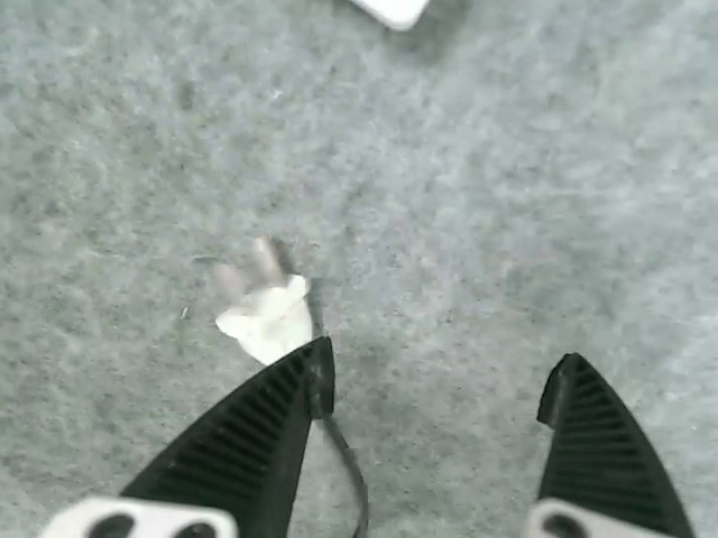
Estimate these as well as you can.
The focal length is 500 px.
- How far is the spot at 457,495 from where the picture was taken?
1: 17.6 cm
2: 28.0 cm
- 1: 17.6 cm
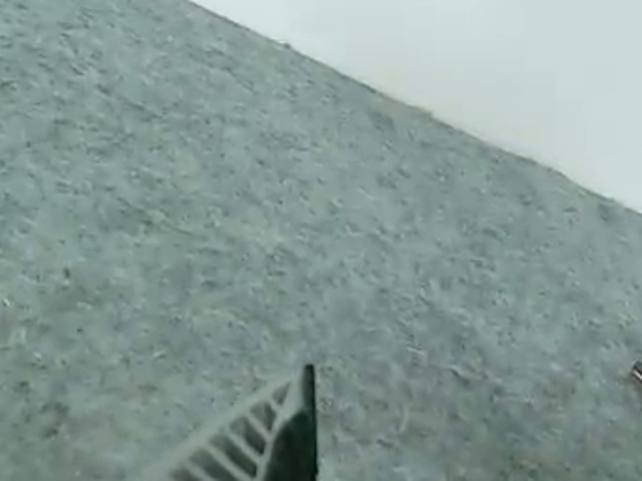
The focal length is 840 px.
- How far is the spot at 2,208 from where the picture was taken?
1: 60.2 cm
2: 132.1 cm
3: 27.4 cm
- 3: 27.4 cm
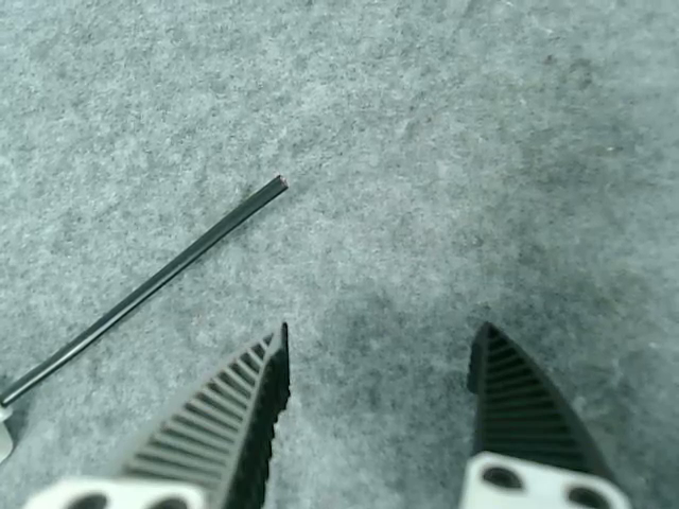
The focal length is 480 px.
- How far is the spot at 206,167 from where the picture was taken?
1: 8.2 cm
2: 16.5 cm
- 2: 16.5 cm
